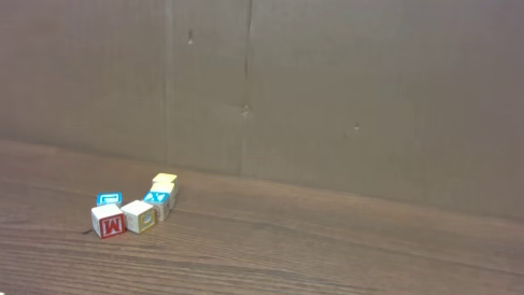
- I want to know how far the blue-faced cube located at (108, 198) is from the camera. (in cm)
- 46.7 cm
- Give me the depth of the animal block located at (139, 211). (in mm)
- 448 mm
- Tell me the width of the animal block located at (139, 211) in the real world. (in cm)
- 3.7 cm
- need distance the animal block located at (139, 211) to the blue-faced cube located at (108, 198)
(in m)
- 0.055 m
